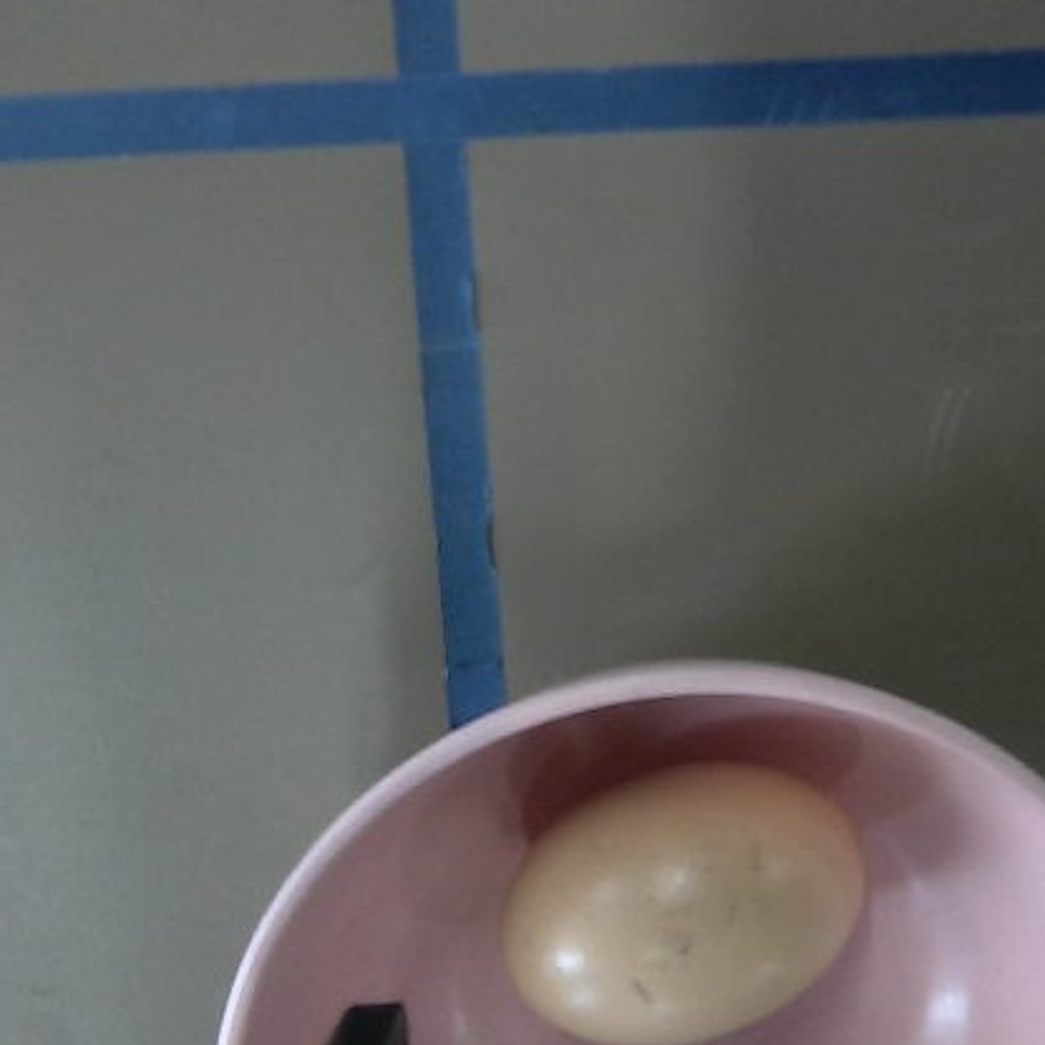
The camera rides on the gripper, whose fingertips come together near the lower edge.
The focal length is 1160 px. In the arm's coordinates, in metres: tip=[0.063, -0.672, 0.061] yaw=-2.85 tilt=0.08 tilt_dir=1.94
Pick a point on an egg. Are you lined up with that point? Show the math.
Egg: pixel (693, 895)
Going straight down, the gripper lands at: (742, 952)
Gap right in the image ≈ -0.008 m
Gap up in the image ≈ 0.010 m
Image right, in the arm's axes = (cos(yaw), sin(yaw)) = (cos(-2.85), sin(-2.85)) = (-0.958, -0.287)
Image up, in the arm's axes = (-sin(yaw), cos(yaw)) = (0.287, -0.958)
Move = gap right × image right + gap up × image up = -0.008 × (-0.958, -0.287) + 0.010 × (0.287, -0.958) = (0.011, -0.007) m
Goal = tip + move = (0.063, -0.672) + (0.011, -0.007) = (0.074, -0.679) m
Length of the move = √(0.011² + (-0.007)²) = 0.013 m
Lined up (within 0.02 m)? 0.013 < 0.02, so yes
